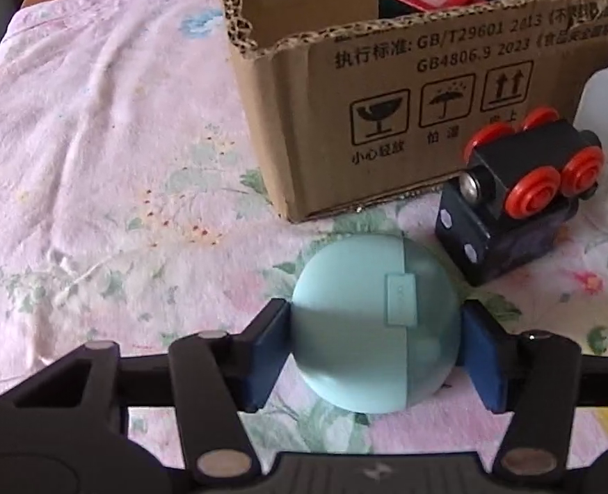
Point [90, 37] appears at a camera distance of 29 centimetres.
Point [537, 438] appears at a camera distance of 7 centimetres.
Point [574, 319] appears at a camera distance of 16 centimetres.
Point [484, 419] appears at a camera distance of 14 centimetres.
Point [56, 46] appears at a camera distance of 29 centimetres.
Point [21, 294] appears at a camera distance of 18 centimetres.
